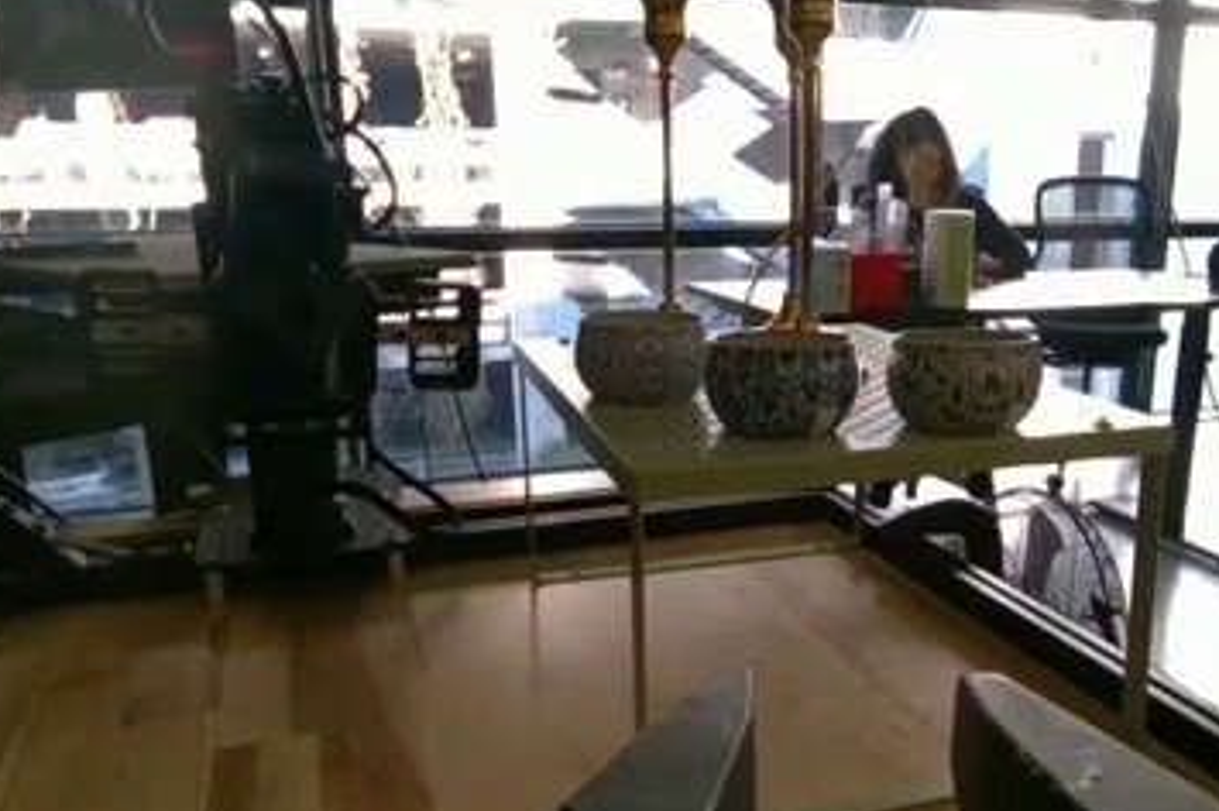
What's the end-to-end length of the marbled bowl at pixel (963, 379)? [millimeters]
60mm
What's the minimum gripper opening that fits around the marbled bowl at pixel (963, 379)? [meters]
0.040m
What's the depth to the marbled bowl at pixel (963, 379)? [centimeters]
42.7cm
